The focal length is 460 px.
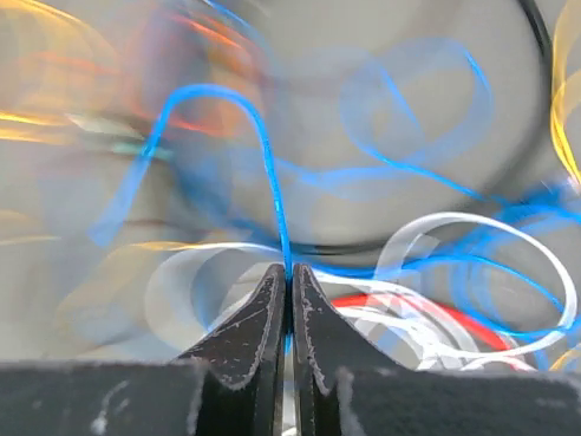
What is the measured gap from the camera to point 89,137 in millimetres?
346

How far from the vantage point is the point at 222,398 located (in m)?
0.038

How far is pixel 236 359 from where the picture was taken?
77 millimetres

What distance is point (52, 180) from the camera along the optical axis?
35.0cm

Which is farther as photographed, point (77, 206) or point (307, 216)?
point (77, 206)

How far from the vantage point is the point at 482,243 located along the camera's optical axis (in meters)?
0.289

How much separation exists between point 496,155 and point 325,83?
0.399 feet

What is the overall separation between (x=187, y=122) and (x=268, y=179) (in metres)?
0.073

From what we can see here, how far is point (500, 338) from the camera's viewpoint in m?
0.282

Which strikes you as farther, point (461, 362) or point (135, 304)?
point (135, 304)

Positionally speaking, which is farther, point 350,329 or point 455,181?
point 455,181

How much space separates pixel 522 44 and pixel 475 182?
9.4 centimetres

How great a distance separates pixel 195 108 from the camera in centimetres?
33.1

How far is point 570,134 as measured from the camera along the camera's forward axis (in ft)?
0.924

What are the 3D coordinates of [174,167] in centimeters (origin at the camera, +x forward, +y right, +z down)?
(33.2, -8.3, -3.6)

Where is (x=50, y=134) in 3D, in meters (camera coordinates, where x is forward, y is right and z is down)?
(0.352, -0.182, -0.064)

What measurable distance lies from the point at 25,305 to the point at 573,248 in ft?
1.257

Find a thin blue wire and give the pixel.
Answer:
(276, 202)
